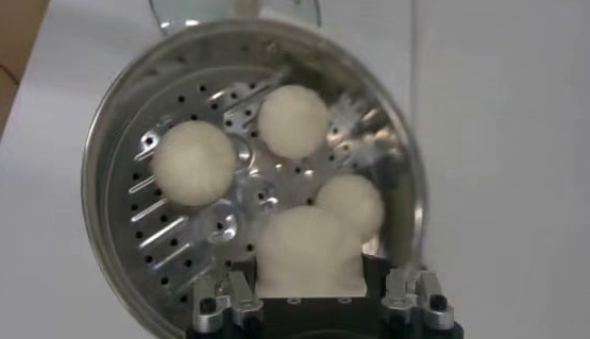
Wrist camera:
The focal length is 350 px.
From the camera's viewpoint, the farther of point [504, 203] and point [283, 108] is point [504, 203].
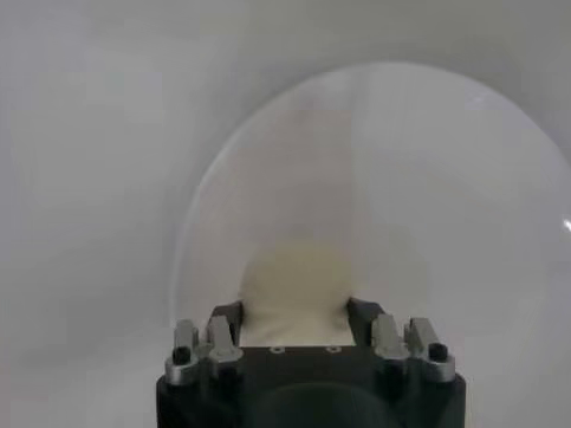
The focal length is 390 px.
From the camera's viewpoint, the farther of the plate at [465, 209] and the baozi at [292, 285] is the plate.
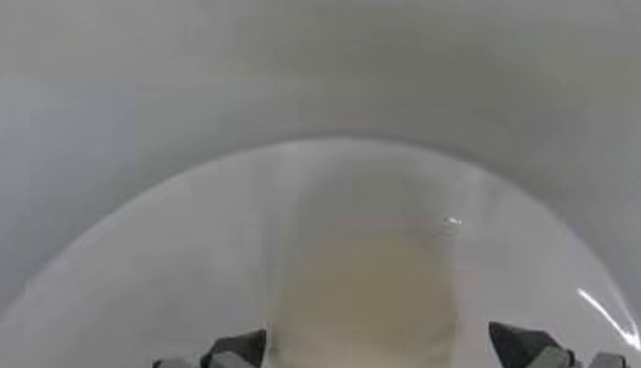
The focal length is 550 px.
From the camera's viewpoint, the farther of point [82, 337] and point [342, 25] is point [342, 25].
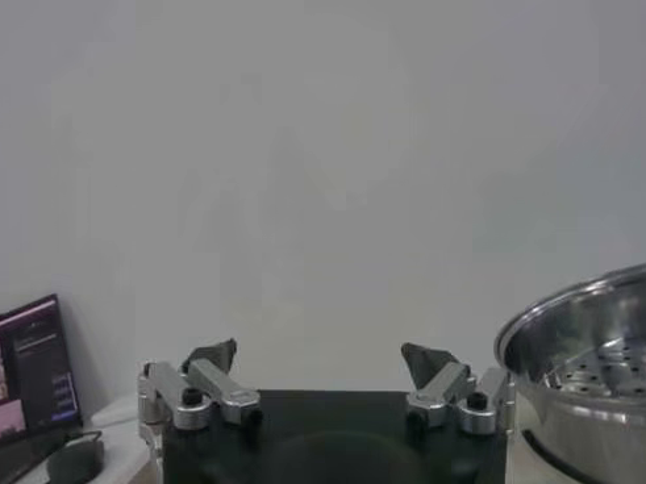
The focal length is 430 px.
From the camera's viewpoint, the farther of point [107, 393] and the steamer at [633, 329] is point [107, 393].
